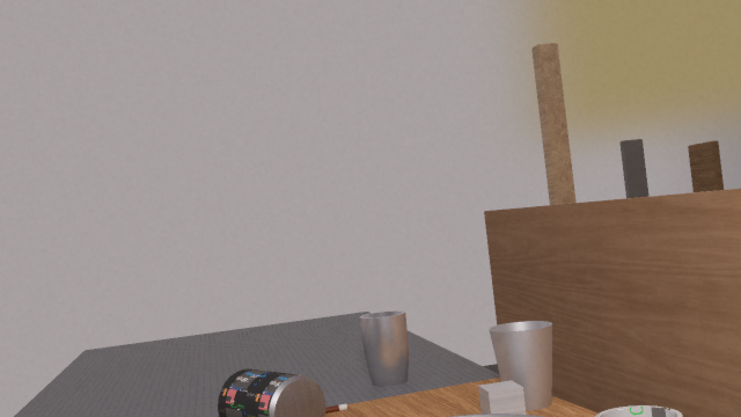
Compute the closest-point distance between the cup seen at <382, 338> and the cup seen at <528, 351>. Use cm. 19.5
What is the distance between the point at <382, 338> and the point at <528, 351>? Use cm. 26.5
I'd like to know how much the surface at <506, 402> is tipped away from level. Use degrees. 90
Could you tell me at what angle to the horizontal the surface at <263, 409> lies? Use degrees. 76
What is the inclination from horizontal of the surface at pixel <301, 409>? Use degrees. 90
